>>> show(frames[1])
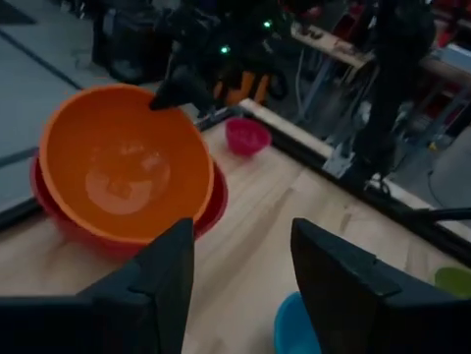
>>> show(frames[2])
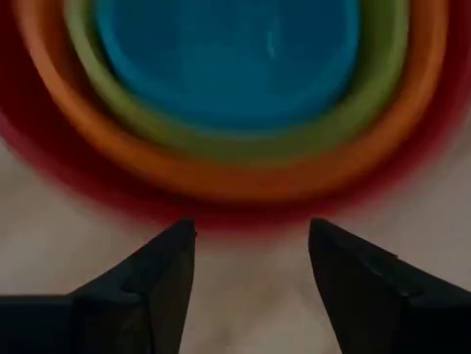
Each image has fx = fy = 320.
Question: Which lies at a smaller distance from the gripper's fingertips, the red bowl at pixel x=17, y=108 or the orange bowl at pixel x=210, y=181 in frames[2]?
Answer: The orange bowl.

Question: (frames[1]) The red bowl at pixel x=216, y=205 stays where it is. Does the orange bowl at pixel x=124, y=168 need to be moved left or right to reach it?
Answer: Right.

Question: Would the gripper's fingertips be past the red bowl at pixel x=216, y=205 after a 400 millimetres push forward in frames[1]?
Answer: Yep.

